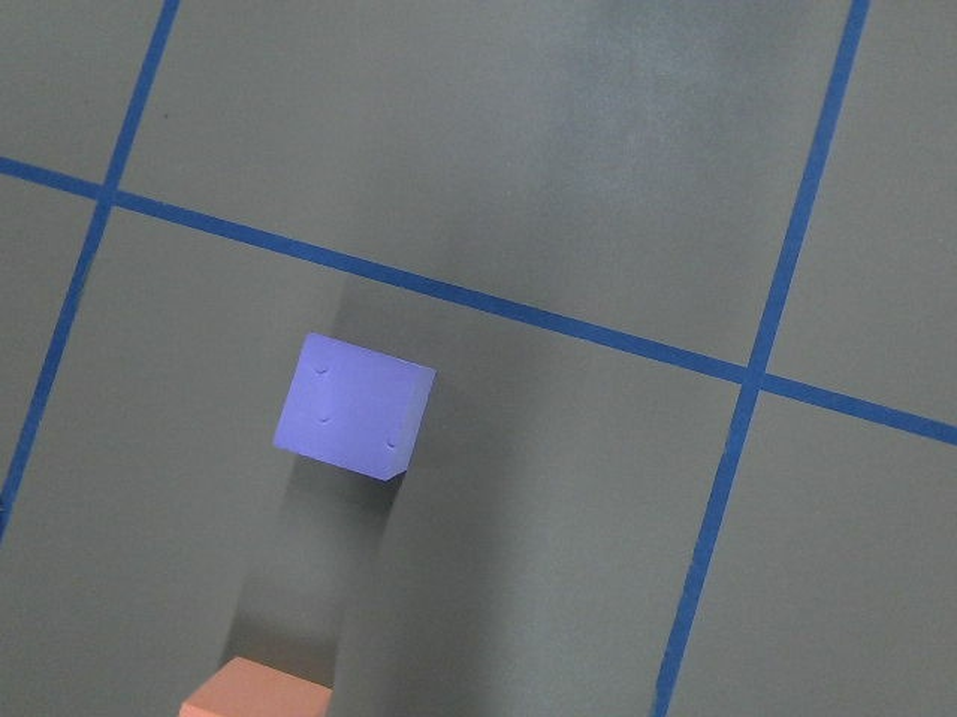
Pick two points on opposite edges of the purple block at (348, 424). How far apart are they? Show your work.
Physical size ≈ 6.0 cm
Opposite edges: (336, 465), (372, 351)
Apparent size = sqrt((372 - 336)^2 + (465 - 351)^2) = 120 px
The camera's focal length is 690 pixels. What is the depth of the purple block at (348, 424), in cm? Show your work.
Depth = focal length * physical size / apparent size = 690 * 6.0 / 120 = 34.5 cm
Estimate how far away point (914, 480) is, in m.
0.383
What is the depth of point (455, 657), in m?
0.395
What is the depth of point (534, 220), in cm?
40.7
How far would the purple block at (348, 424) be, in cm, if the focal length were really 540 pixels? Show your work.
Depth = focal length * physical size / apparent size = 540 * 6.0 / 120 = 27.0 cm
